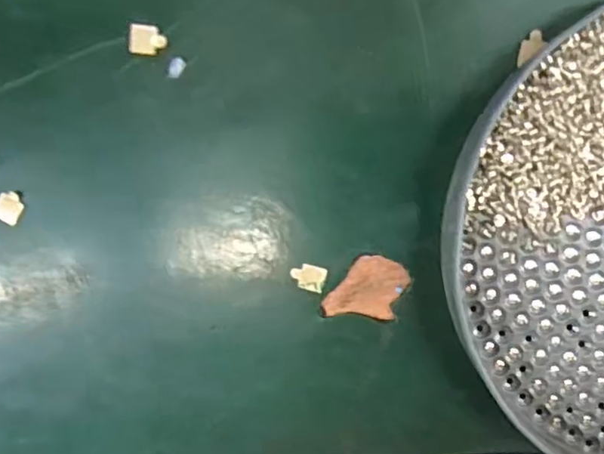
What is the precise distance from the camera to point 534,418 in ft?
0.441

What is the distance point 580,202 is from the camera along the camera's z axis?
0.422 ft

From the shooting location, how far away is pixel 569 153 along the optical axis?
5.00 inches

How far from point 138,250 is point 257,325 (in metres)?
0.035

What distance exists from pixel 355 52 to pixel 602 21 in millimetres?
53

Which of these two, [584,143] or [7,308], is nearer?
[584,143]

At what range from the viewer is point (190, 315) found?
147 mm

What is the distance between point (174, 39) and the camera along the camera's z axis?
14.2 centimetres

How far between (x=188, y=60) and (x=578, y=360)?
0.382 ft

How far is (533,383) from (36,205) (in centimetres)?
12.8

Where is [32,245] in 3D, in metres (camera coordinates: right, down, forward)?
(-0.066, 0.005, 0.148)

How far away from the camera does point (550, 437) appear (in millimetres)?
134

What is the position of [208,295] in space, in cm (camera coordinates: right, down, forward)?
(-2.3, 1.7, 14.6)

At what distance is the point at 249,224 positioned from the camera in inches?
5.67

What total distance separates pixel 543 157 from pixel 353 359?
66 millimetres

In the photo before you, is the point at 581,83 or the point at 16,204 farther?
the point at 16,204

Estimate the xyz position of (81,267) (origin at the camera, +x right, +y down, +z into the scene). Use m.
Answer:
(-0.055, 0.011, 0.148)

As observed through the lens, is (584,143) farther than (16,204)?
No

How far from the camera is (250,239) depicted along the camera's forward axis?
5.69 inches

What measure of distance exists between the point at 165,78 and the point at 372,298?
73mm

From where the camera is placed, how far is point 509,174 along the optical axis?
0.423ft
